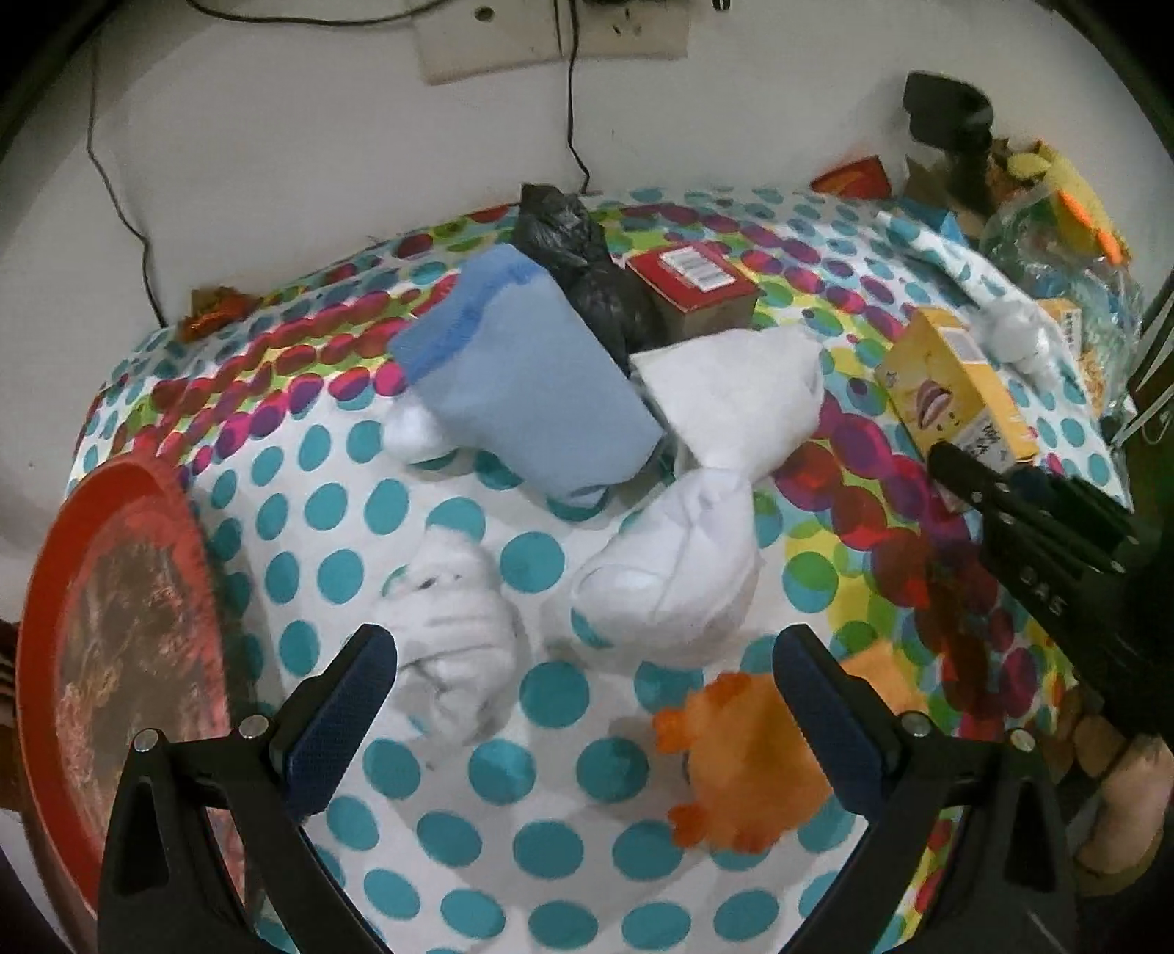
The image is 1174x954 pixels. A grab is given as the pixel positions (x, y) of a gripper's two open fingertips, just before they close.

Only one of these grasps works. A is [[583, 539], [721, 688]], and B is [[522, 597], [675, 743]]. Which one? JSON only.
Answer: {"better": "A", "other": "slips"}

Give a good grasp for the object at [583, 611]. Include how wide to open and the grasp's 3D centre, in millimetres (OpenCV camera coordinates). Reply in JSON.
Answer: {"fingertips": [[608, 518], [756, 656]], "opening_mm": 68, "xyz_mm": [31, 29, 143]}

